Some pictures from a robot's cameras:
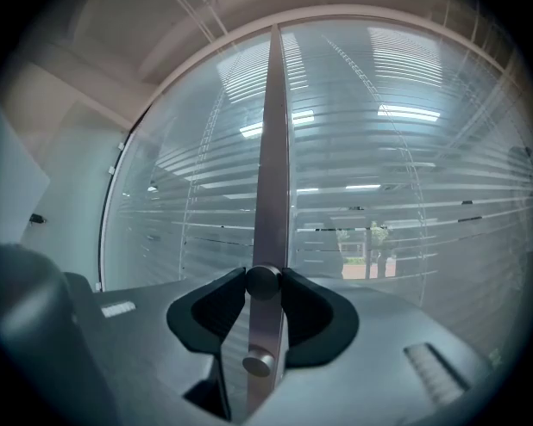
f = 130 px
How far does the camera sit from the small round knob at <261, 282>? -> 0.103 meters
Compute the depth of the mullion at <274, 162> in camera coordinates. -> 0.128 meters
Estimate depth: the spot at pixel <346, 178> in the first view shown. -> 0.127 meters
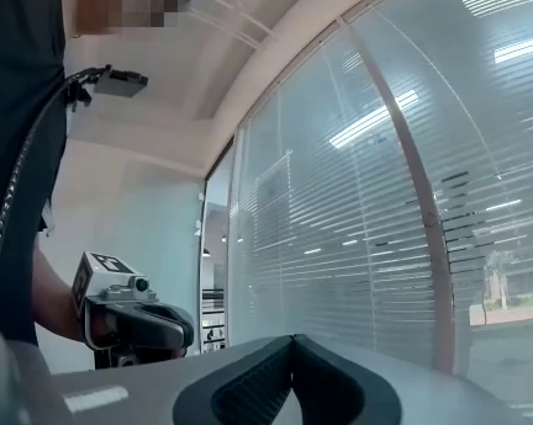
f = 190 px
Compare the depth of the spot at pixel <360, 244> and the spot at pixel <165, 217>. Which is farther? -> the spot at pixel <165, 217>
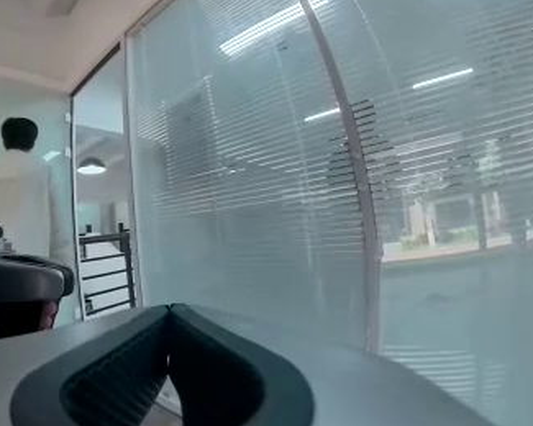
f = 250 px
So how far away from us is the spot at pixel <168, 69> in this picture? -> 1.132 meters
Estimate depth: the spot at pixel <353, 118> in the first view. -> 0.130 meters
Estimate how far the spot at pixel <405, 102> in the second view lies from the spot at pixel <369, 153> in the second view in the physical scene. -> 0.188 meters
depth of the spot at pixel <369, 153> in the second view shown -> 0.514 meters
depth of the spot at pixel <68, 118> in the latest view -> 1.659 meters
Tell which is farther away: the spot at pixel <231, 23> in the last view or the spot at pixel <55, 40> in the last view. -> the spot at pixel <55, 40> in the last view
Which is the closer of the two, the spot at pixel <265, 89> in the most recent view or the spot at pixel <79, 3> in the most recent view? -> the spot at pixel <265, 89> in the most recent view
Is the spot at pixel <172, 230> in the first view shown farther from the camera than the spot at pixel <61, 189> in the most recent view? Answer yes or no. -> no
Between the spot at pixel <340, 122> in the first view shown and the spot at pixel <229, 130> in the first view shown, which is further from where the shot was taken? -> the spot at pixel <229, 130> in the first view shown
